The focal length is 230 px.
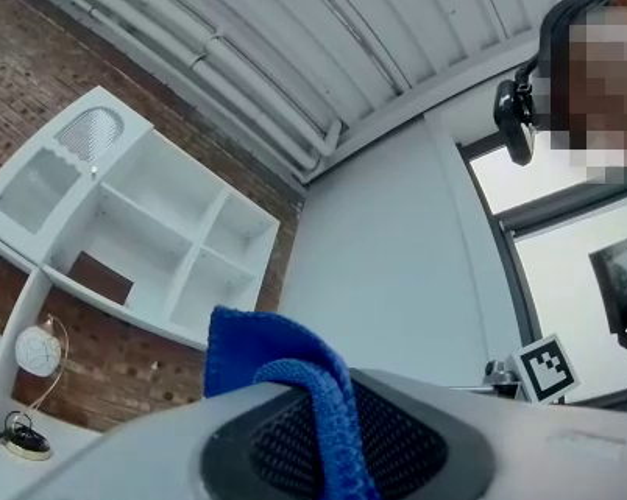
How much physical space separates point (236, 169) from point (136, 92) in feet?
2.639

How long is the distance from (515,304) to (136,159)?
1.656 m

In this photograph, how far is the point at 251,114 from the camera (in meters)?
1.357

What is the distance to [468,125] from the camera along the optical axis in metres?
1.279

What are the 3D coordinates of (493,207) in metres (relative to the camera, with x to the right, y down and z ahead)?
(0.932, -0.229, 1.027)

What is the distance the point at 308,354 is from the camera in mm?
95

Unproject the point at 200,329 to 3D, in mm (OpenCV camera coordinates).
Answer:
(-504, 348, 966)

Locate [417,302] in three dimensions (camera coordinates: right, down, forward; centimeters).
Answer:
(38.2, 19.6, 80.9)

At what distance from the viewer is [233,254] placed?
1219 millimetres

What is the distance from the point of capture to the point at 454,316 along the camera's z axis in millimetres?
683

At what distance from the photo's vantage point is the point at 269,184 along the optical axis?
5.587 ft

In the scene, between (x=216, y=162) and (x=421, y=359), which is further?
(x=216, y=162)

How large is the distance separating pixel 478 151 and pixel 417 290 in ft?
3.767

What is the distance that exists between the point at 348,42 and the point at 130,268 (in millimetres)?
1792

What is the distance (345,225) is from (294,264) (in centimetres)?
42.1

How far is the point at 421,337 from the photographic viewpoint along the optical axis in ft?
2.385

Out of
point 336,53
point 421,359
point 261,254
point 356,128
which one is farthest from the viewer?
point 356,128

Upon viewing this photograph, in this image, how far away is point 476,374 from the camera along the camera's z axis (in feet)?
1.776

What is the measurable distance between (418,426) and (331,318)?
1041 mm

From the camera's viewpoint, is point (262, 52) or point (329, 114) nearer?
point (262, 52)

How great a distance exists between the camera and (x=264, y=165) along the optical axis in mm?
1731

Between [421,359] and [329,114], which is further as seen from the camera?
[329,114]

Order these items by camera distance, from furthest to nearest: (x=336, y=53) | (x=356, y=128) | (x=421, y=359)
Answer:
(x=356, y=128) → (x=336, y=53) → (x=421, y=359)
